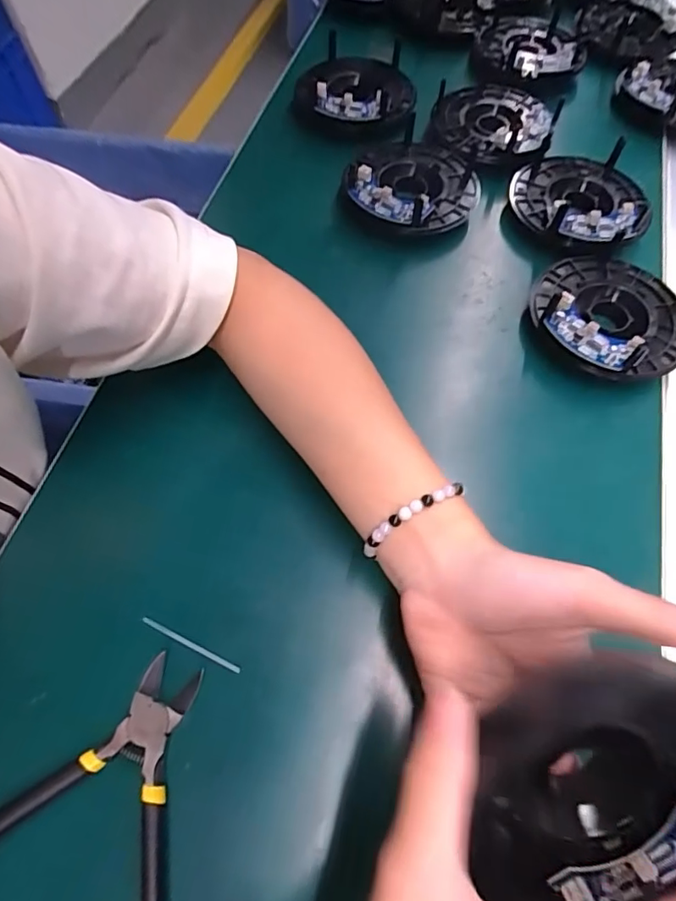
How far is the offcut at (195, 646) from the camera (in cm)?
25.2
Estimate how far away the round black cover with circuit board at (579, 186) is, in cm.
37.7
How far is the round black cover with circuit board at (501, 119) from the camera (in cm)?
42.3
